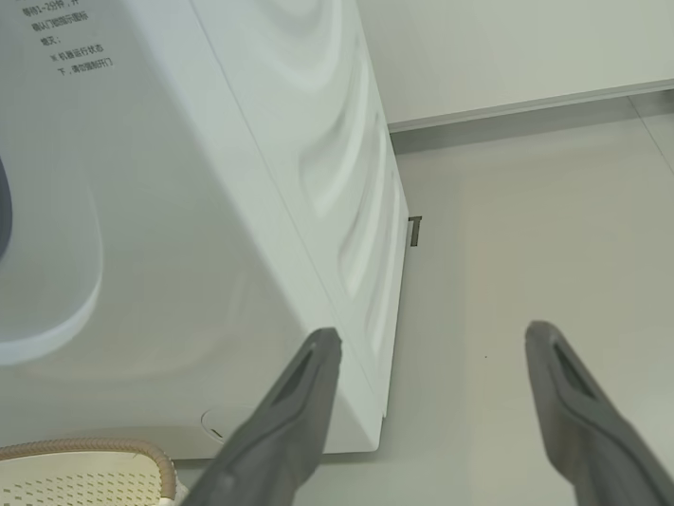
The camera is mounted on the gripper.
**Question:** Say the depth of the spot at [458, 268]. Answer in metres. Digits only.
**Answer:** 0.653

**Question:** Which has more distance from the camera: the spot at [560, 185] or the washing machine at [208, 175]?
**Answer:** spot at [560, 185]

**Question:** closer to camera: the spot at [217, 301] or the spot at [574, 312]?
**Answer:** spot at [217, 301]

